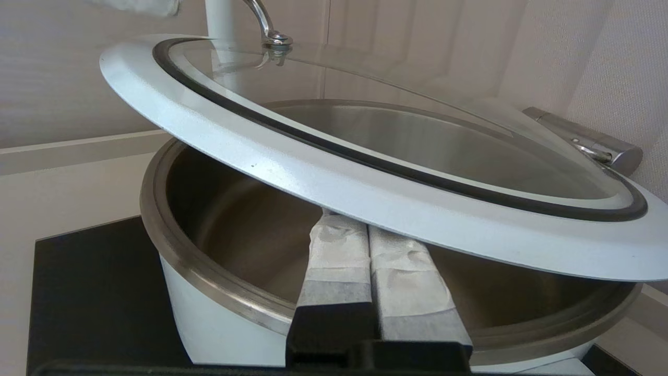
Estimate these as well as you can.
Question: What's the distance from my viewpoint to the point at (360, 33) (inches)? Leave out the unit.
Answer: 22.4

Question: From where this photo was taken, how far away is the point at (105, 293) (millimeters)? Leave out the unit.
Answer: 262

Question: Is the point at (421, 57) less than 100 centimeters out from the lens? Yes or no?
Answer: Yes.

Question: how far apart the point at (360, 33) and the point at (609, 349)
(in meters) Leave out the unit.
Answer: 0.530

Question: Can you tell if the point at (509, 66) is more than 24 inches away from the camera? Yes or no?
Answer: No.

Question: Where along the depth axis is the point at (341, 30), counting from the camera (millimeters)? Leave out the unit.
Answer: 609

